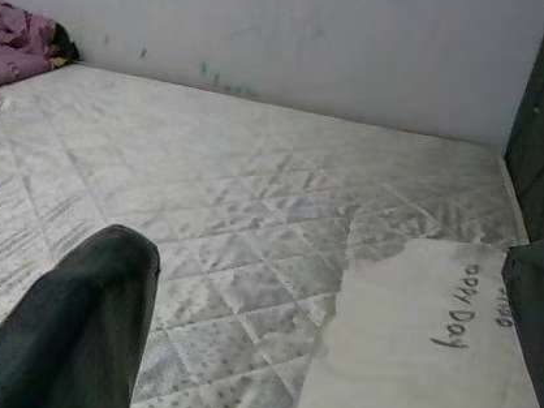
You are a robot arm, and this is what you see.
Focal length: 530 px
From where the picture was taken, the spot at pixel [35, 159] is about 41.7 in away.
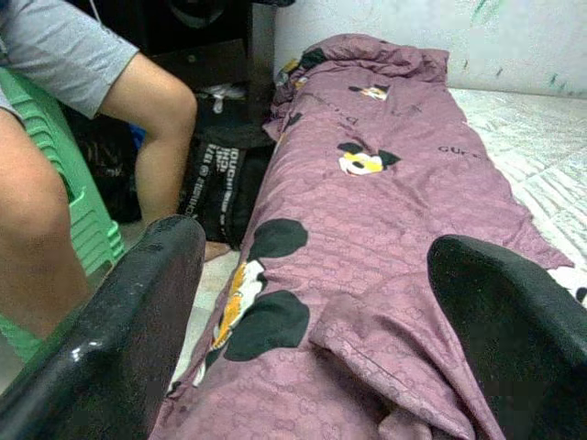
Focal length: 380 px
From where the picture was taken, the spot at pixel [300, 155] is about 29.7 in away.
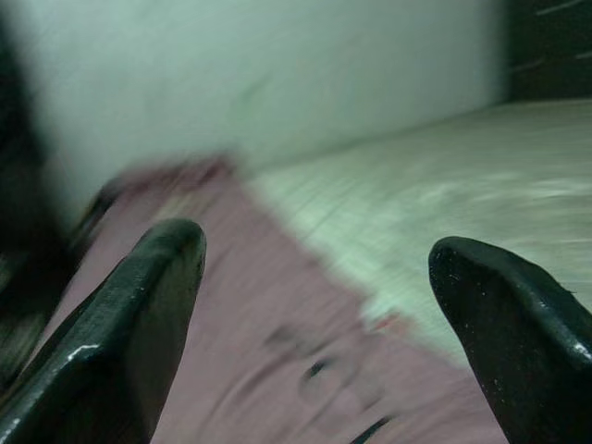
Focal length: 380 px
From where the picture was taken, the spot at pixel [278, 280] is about 20.2 in away.
